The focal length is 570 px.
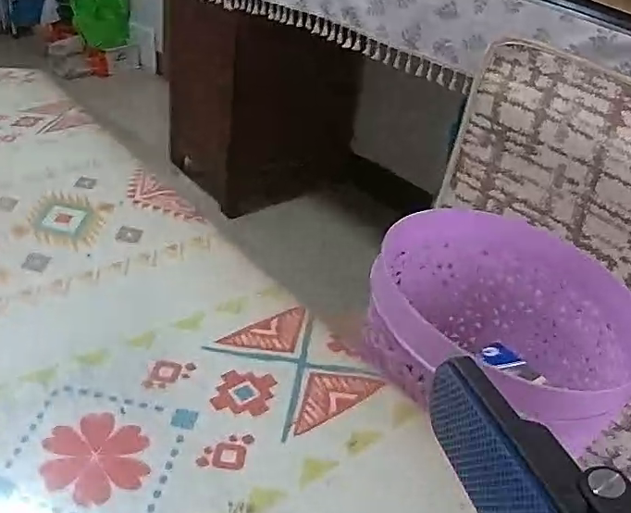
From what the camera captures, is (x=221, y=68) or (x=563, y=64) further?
(x=221, y=68)

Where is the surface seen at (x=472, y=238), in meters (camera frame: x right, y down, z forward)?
(0.130, -0.013, 0.458)

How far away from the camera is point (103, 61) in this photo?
2.832 m

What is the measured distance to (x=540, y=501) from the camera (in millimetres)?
76

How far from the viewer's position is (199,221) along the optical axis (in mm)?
422

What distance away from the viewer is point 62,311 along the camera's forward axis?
12.63 inches

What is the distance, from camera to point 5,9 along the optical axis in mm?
3263

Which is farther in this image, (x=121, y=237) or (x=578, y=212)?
(x=578, y=212)

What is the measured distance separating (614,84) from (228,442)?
20.75 inches

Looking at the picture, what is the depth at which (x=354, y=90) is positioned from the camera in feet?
6.253

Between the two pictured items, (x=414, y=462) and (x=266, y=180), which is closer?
(x=414, y=462)

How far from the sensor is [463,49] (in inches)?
38.45

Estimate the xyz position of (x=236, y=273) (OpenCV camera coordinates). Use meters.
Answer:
(-0.053, 0.012, 0.378)

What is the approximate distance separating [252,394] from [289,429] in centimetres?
3.0

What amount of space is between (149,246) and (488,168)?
43.0cm

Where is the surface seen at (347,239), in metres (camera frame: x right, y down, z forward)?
(0.102, -0.053, 1.811)

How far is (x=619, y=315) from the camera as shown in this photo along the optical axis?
1.292 ft

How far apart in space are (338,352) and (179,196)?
0.660 feet

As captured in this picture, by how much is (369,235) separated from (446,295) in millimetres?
1359

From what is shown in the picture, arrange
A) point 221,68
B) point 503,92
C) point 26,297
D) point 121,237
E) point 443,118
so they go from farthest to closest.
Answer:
1. point 443,118
2. point 221,68
3. point 503,92
4. point 121,237
5. point 26,297

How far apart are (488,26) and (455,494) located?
87.0cm

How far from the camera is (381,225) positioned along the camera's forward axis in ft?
6.255

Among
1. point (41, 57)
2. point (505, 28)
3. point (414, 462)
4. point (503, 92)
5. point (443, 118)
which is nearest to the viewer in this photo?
point (414, 462)
